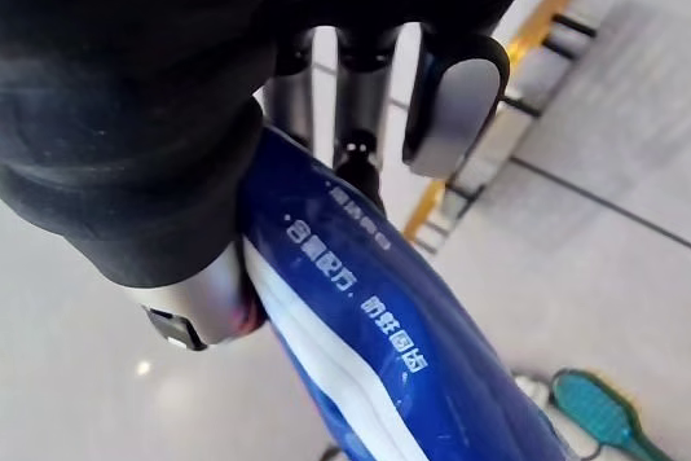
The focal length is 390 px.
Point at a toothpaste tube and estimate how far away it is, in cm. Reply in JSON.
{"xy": [404, 405], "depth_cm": 9.0}
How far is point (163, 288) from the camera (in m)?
0.081
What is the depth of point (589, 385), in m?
0.656
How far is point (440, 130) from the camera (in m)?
0.108
